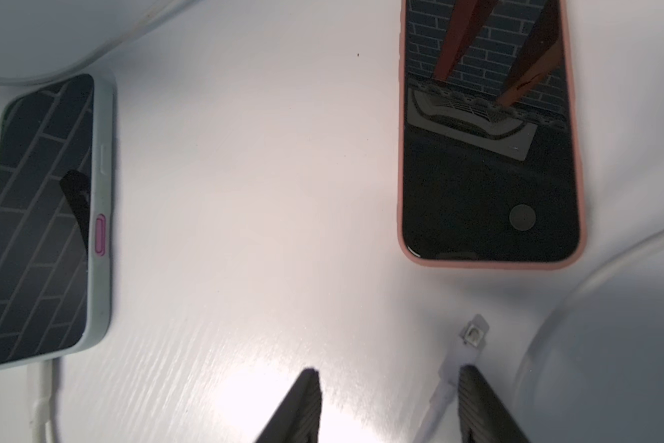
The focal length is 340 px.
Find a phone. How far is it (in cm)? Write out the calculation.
Pixel: (490, 171)
Edge pixels: (400, 102), (573, 102)
Span in the image = 573 − 400 = 173 px
True span ≈ 7.5 cm
Distance = focal length × true span / span in the image = 340 × 7.5 / 173 = 14.7 cm
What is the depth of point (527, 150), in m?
0.144
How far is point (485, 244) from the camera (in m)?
0.139
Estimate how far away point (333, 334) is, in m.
0.151
